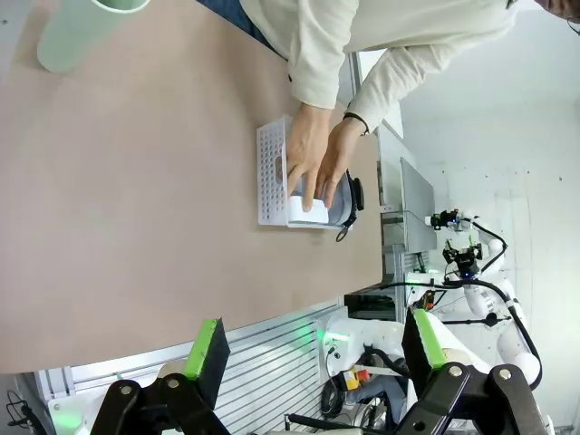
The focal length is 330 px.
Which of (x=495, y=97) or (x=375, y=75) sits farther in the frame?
(x=495, y=97)

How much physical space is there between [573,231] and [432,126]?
6.514ft

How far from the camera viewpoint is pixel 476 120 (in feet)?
10.292

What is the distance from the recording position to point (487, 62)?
7.786ft

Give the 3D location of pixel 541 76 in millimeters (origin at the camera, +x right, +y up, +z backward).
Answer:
(2387, 1388, -2245)

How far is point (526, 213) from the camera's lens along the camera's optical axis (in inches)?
109.30

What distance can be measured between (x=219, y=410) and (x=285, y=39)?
905 mm

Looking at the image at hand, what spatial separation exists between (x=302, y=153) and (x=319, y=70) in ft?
0.477

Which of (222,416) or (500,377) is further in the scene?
(222,416)

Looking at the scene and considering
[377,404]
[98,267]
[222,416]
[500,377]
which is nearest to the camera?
[500,377]

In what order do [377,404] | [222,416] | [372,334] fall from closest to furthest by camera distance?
[222,416]
[372,334]
[377,404]

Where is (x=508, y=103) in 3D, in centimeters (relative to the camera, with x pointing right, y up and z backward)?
(232.9, 126.7, -280.6)

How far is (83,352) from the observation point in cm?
32.3

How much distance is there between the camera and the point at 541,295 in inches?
101.55

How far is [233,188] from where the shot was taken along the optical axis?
0.576 metres

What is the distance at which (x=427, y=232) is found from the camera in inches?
98.61

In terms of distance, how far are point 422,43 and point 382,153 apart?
1.554 metres

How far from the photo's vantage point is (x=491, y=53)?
2230 mm

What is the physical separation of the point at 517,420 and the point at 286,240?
64.3 centimetres

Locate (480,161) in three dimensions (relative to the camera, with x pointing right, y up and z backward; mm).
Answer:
(2065, 659, -3122)

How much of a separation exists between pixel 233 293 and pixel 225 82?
15.23 inches

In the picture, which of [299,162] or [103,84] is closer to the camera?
[103,84]

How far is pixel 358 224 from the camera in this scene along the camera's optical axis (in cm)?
102.9
